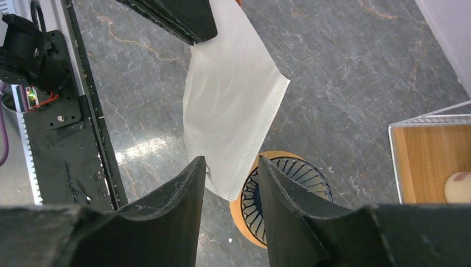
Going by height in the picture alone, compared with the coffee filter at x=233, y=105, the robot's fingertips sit lower.
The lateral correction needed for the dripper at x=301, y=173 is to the right.
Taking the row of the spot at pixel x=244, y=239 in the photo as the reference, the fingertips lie above it.
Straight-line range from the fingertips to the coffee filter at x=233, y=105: 36 mm.
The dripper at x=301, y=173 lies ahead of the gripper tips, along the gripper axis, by 55 mm.
